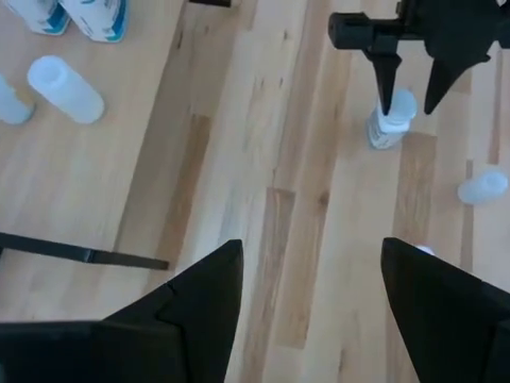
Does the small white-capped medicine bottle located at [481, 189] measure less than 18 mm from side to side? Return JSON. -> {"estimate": false}
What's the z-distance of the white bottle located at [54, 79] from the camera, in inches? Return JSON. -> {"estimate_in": 10.4}
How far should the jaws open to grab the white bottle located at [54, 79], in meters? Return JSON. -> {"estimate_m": 0.030}
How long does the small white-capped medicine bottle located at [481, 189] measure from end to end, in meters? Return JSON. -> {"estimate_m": 0.063}
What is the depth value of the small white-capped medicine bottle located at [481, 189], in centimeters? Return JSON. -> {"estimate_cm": 40.9}
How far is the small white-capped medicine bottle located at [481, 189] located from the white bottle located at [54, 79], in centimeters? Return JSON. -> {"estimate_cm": 44.9}
